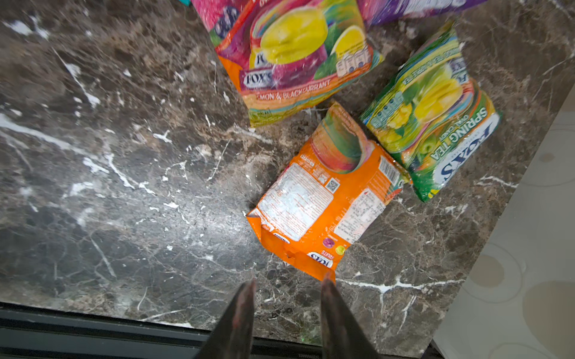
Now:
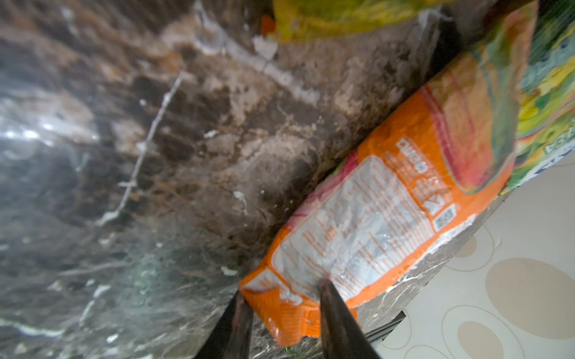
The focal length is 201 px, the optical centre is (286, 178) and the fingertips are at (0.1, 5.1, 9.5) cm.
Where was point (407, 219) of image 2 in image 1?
[313, 186]
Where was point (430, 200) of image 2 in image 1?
[320, 177]
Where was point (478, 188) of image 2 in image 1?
[347, 171]
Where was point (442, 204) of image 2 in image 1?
[325, 178]
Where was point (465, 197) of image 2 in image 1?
[339, 175]
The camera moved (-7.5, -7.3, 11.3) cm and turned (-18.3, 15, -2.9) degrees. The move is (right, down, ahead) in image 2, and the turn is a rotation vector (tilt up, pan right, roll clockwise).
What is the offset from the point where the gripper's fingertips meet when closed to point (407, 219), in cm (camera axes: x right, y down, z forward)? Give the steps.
Same point in image 1: (313, 186)
Lens distortion: small
Corrected for the turn = (313, 186) rotated by (18.3, -15, 2.9) degrees = (261, 120)
Disparity in x = 261 - 407 = -146 px
Pixels from centre = 261 - 286 = -25 px
Depth = (focal length · move right - pixels from centre · move ahead) / disparity = (201 · (-7.5) - (-25) · 11.3) / (-146) = (-1507.5 - (-282.5)) / (-146) = -1225 / (-146) = 8.4 cm
Right of the camera = (x - centre x) · depth / focal length = (407 - 286) · 8.4 / 201 = 5.1 cm
Down from the camera = (y - centre y) · depth / focal length = (219 - 178) · 8.4 / 201 = 1.7 cm
From the fingertips = (right, down, depth) - fingertips = (5.1, 1.7, 8.4) - (0.1, 5.1, 9.5) = (5.0, -3.4, -1.1) cm
Between the fingers? no
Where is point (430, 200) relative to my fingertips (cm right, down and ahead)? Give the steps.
Same point in image 1: (320, 177)
Lens distortion: small
Corrected for the turn = (320, 177) rotated by (18.3, -15, 2.9) degrees = (269, 111)
Disparity in x = 269 - 430 = -161 px
Pixels from centre = 269 - 286 = -17 px
Depth = (focal length · move right - pixels from centre · move ahead) / disparity = (201 · (-7.5) - (-17) · 11.3) / (-161) = (-1507.5 - (-192.1)) / (-161) = -1315.4 / (-161) = 8.2 cm
Right of the camera = (x - centre x) · depth / focal length = (430 - 286) · 8.2 / 201 = 5.9 cm
Down from the camera = (y - centre y) · depth / focal length = (200 - 178) · 8.2 / 201 = 0.9 cm
From the fingertips = (right, down, depth) - fingertips = (5.9, 0.9, 8.2) - (0.1, 5.1, 9.5) = (5.8, -4.2, -1.3) cm
Between the fingers? no
